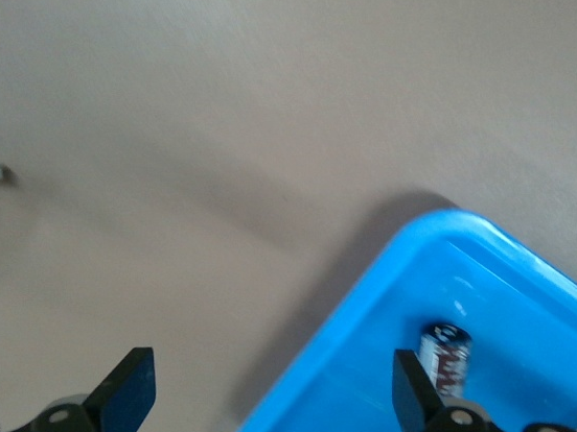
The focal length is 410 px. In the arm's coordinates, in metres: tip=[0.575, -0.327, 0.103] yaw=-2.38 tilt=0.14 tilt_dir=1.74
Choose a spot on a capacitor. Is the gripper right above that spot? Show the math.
Capacitor: pixel (445, 346)
Going straight down, the gripper lands at: (296, 278)
Error right in the image ~ 0.090 m
Error up in the image ~ -0.030 m
Image right, in the arm's axes = (cos(yaw), sin(yaw)) = (cos(-2.38), sin(-2.38)) = (-0.724, -0.690)
Image up, in the arm's axes = (-sin(yaw), cos(yaw)) = (0.690, -0.724)
Move = error right * image right + error up * image up = 0.090 * (-0.724, -0.690) + (-0.030) * (0.690, -0.724) = (-0.086, -0.040) m
New position = tip + move = (0.575, -0.327) + (-0.086, -0.040) = (0.489, -0.367) m
Length of the move = sqrt((-0.086)**2 + (-0.040)**2) = 0.095 m
Lined up (within 0.02 m)? 0.095 >= 0.02, so no
